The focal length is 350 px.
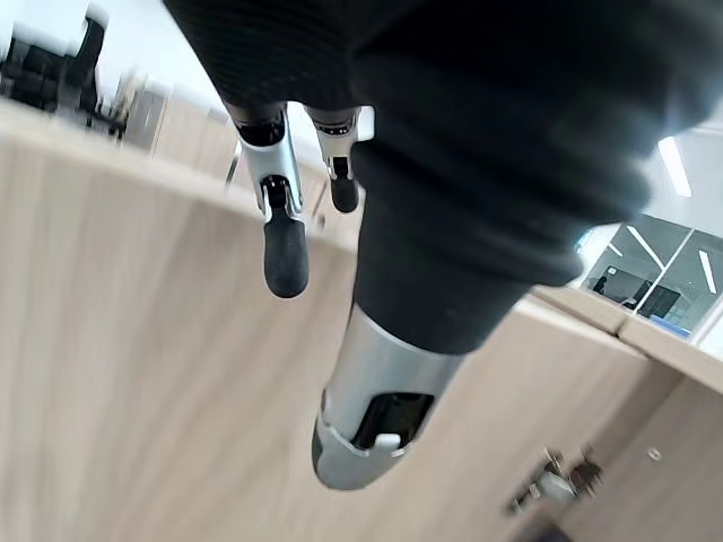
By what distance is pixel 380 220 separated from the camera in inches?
2.16

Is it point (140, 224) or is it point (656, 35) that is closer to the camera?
point (656, 35)

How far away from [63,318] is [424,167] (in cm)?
11.0

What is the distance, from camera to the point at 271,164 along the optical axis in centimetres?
13.2

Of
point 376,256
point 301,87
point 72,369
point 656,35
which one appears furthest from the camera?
point 72,369

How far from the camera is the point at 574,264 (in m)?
0.053

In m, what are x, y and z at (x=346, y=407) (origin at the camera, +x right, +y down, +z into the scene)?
(-0.005, 0.025, 0.075)

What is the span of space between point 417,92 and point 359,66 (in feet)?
0.034

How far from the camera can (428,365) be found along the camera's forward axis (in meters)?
0.064

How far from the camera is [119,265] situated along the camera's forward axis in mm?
99

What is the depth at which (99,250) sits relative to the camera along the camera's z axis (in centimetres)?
9.6

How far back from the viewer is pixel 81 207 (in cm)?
9.1

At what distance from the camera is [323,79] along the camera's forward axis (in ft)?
0.256

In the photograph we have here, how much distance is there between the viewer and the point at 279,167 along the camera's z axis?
0.438ft

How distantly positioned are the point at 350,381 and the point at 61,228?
0.279 ft

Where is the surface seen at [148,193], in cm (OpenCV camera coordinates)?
(-5.9, -2.6, 9.4)

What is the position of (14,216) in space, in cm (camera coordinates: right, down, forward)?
(-8.8, -1.8, 8.7)

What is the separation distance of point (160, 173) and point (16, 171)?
0.100ft

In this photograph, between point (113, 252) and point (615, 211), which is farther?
point (113, 252)

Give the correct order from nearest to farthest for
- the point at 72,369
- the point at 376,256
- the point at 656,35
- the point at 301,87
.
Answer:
1. the point at 656,35
2. the point at 376,256
3. the point at 301,87
4. the point at 72,369

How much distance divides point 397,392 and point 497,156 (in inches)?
1.77

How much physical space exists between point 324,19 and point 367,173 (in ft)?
0.102
